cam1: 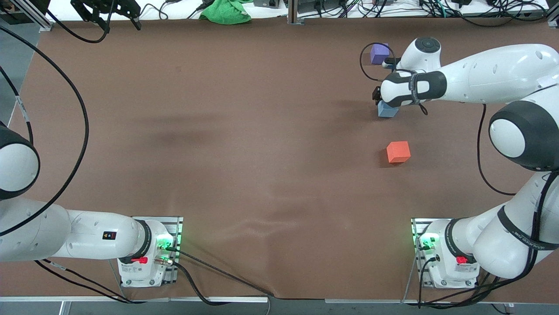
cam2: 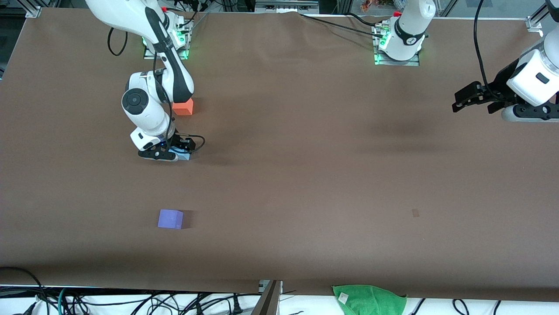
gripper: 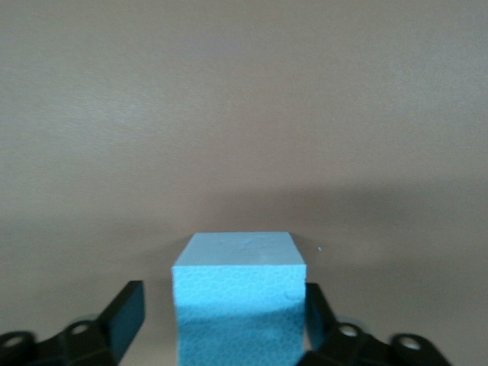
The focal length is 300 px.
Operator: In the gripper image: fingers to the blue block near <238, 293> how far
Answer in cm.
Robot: The blue block near <238, 293> is located 4.2 centimetres from the end effector's fingertips.
